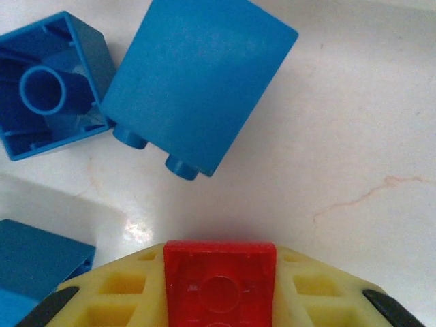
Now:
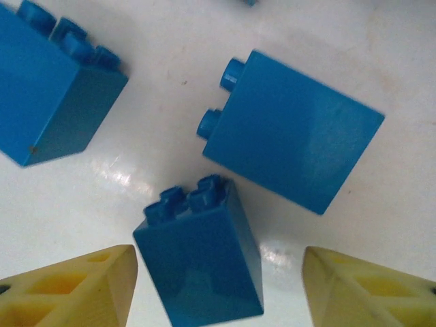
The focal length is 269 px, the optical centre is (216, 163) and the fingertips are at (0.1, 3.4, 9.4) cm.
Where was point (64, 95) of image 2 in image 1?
out of view
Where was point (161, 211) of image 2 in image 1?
out of view
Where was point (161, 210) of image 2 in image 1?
out of view
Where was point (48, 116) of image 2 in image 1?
out of view
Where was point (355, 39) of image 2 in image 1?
[82, 185]
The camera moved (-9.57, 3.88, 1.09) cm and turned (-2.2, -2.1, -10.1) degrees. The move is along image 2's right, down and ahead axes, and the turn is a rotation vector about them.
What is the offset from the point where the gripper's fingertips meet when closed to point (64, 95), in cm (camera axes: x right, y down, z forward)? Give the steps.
Match in image 1: out of view, so can't triangulate
Estimated depth ≈ 7.7 cm
Right of the camera = (x - centre x) × depth / focal length = (64 - 216) × 7.7 / 269 = -4.4 cm
Down from the camera = (y - centre y) × depth / focal length = (95 - 163) × 7.7 / 269 = -1.9 cm
Offset = (right, down, depth) - fingertips = (-4.4, -1.9, 7.7) - (0.1, 3.4, 9.4) = (-4.5, -5.3, -1.7) cm
Between the fingers? no
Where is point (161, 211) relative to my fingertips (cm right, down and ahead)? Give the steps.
Match in image 1: out of view, so can't triangulate
Estimated depth ≈ 8.6 cm
Right of the camera = (x - centre x) × depth / focal length = (161 - 216) × 8.6 / 269 = -1.8 cm
Down from the camera = (y - centre y) × depth / focal length = (211 - 163) × 8.6 / 269 = 1.5 cm
Offset = (right, down, depth) - fingertips = (-1.8, 1.5, 8.6) - (0.1, 3.4, 9.4) = (-1.9, -1.9, -0.8) cm
Between the fingers? no
